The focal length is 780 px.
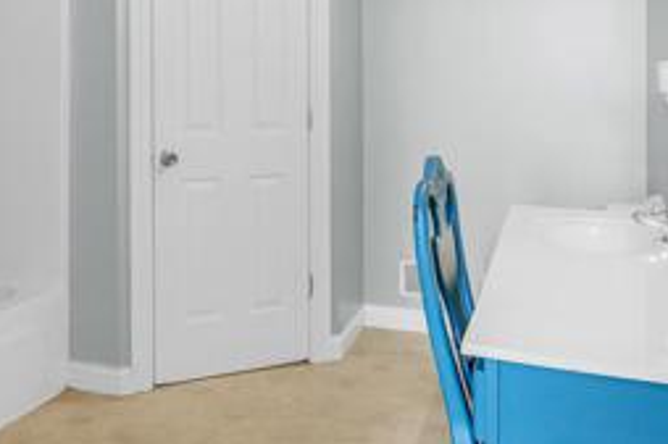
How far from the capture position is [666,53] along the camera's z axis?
3.04m

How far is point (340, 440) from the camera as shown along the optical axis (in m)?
2.81

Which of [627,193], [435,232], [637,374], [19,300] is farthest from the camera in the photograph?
[627,193]

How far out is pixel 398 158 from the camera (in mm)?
3954

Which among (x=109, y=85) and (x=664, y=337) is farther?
(x=109, y=85)

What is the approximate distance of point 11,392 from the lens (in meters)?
2.80

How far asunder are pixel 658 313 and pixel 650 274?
355mm

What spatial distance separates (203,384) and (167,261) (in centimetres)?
52

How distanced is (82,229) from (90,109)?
49cm

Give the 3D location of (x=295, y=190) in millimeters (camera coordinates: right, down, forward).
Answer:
(-175, -145, 3418)

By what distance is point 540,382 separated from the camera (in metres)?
1.36

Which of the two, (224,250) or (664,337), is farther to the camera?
(224,250)

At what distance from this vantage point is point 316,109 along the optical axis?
3.39 metres

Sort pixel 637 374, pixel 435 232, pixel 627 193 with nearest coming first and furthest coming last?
pixel 637 374 < pixel 435 232 < pixel 627 193

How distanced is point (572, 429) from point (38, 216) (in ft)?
7.66

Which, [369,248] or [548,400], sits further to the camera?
[369,248]

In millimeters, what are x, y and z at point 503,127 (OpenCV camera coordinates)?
(774, -460, 3798)

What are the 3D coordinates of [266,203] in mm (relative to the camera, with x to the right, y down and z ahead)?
(-295, -86, 3363)

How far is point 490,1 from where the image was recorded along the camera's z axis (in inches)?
147

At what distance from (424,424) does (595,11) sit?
1.97 metres

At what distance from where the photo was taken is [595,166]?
3.73 metres

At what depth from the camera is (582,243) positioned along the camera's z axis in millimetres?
2393

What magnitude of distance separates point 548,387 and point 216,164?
208 centimetres
